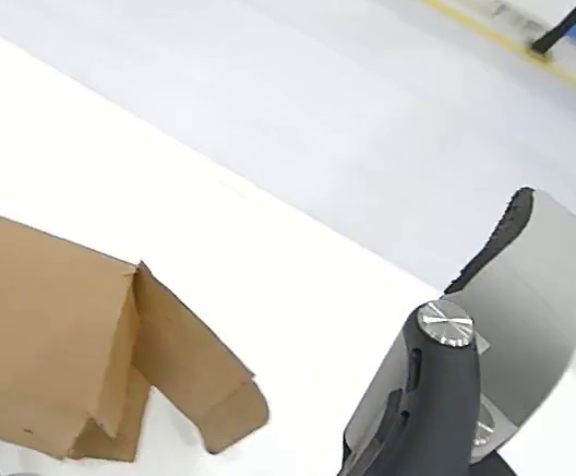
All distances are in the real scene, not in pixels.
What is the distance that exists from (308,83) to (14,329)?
1.691 m

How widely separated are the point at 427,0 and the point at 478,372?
2.910m

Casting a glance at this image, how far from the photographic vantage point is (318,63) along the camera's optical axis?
75.02 inches

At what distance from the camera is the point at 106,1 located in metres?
1.593

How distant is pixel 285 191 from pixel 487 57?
5.229 feet

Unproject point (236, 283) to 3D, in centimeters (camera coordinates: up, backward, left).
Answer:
(-3.6, -38.3, 4.4)

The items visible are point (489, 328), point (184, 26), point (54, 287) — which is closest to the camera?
point (489, 328)

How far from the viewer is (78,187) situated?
36.3 cm

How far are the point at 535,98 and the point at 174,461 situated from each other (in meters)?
2.595

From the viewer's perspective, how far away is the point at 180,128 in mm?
1423

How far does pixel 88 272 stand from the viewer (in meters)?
0.248

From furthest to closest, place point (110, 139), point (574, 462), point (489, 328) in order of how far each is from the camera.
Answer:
1. point (574, 462)
2. point (110, 139)
3. point (489, 328)

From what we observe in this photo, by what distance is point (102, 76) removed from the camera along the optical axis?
55.17 inches

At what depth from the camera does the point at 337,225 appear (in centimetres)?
148.0

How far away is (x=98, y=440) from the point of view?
11.12 inches

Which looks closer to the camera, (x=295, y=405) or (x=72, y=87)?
(x=295, y=405)

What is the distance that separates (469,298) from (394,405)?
25mm

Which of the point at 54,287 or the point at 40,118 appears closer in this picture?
the point at 54,287

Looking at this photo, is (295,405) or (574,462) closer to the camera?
(295,405)

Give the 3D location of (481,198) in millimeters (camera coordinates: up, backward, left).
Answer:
(120, -1854, -611)

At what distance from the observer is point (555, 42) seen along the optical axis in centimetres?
282.8

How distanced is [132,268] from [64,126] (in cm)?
18.9

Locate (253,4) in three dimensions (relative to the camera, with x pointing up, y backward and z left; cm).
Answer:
(87.8, -195.2, 15.6)
